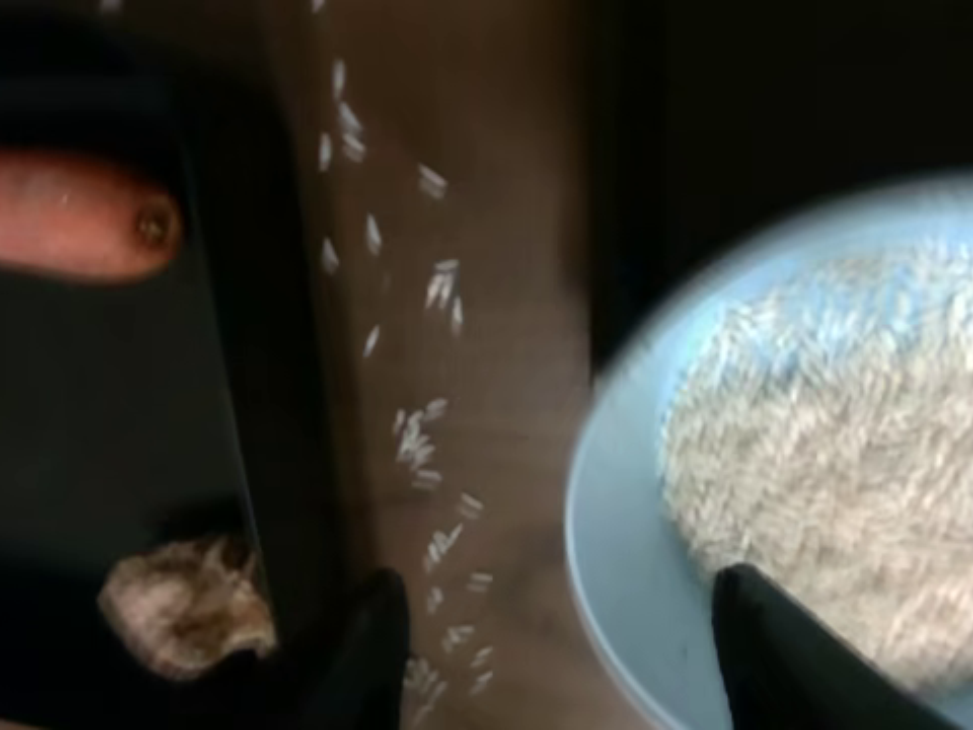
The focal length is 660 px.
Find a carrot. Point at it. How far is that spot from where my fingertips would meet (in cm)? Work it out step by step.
Where the fingertips would meet: at (555, 598), depth ≈ 9.5 cm
Carrot: at (55, 213), depth ≈ 14.2 cm
Forward = object depth - fingertip depth = 14.2 - 9.5 = 4.7 cm
Right of the fingertips ≈ -10.9 cm
Down from the fingertips ≈ -6.7 cm
Total distance = √(forward² + right² + down²) = √(4.7² + (-10.9)² + (-6.7)²) = 13.6 cm
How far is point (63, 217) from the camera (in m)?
0.142
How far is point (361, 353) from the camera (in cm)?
17.1
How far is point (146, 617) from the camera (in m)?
0.185
